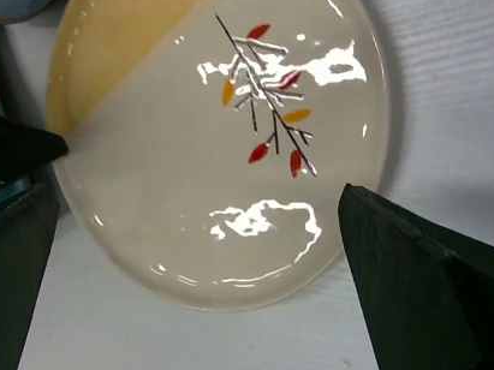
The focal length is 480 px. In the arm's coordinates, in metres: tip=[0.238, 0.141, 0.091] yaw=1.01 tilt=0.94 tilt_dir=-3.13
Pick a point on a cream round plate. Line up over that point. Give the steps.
Cream round plate: at (219, 97)
Where the gripper would land: (317, 155)
Offset right in the picture ≈ -0.056 m
Offset up in the picture ≈ 0.026 m
Picture right, in the arm's axes = (cos(yaw), sin(yaw)) = (cos(1.01), sin(1.01)) = (0.532, 0.847)
Picture up, in the arm's axes = (-sin(yaw), cos(yaw)) = (-0.847, 0.532)
Move = offset right × picture right + offset up × picture up = -0.056 × (0.532, 0.847) + 0.026 × (-0.847, 0.532) = (-0.052, -0.034) m
Goal = tip + move = (0.238, 0.141) + (-0.052, -0.034) = (0.186, 0.107) m
Distance to move = √((-0.052)² + (-0.034)²) = 0.062 m
Lined up before the move (within 0.02 m)? 0.062 ≥ 0.02, so no
